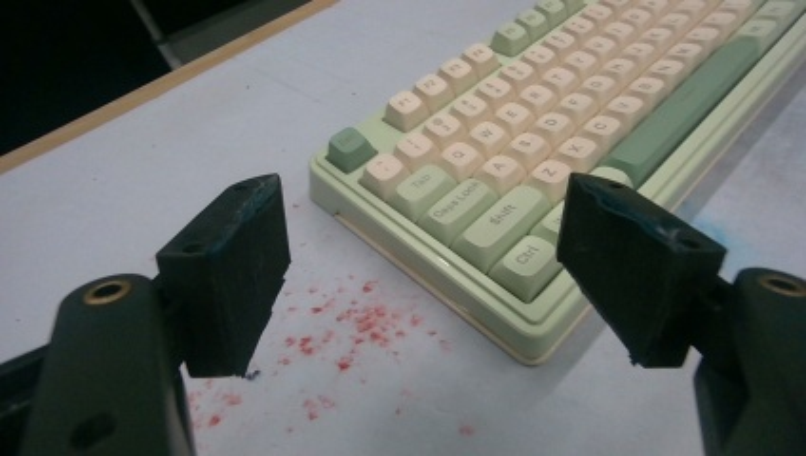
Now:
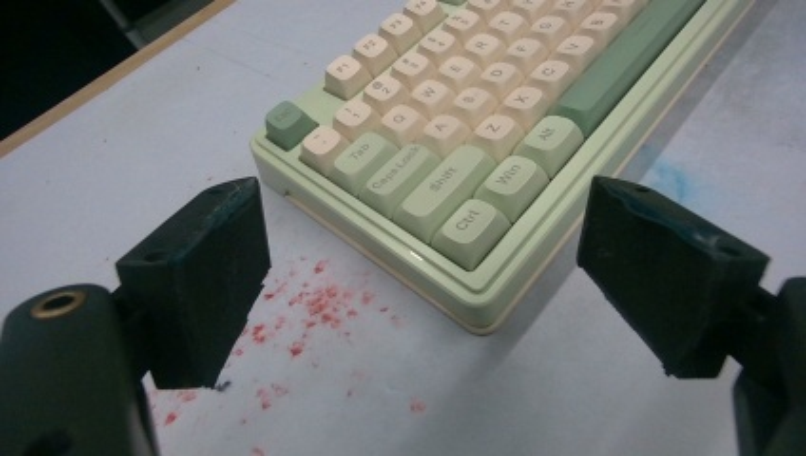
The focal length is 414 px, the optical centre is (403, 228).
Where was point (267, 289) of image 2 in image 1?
[314, 303]
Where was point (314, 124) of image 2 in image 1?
[374, 151]
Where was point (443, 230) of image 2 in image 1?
[504, 262]
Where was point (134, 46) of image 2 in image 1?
[164, 59]
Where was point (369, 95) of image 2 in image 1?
[430, 130]
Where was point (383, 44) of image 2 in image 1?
[442, 85]
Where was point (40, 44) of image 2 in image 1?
[75, 48]
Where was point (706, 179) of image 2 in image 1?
[744, 239]
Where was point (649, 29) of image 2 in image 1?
[694, 97]
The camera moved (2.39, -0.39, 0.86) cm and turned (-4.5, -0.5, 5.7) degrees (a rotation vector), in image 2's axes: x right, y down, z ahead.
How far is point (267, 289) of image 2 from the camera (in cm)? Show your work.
In image 1: (314, 303)
Lens distortion: small
With the camera's turn undone = (314, 303) rotated by (4.5, 0.5, -5.7) degrees = (325, 278)
Parallax in x = 325 - 267 = 58 px
Pixels from centre = 325 - 403 = -78 px
Depth = (focal length · move right - pixels from centre · move ahead) / parallax = (414 · 2.39 - (-78) · 0.86) / 58 = (989.46 - (-67.08)) / 58 = 1056.54 / 58 = 18.2 cm
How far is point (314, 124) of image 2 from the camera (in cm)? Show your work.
In image 1: (374, 151)
Lens distortion: small
With the camera's turn undone = (374, 151) rotated by (4.5, 0.5, -5.7) degrees = (368, 120)
Parallax in x = 368 - 314 = 54 px
Pixels from centre = 368 - 403 = -35 px
Depth = (focal length · move right - pixels from centre · move ahead) / parallax = (414 · 2.39 - (-35) · 0.86) / 54 = (989.46 - (-30.1)) / 54 = 1019.56 / 54 = 18.9 cm
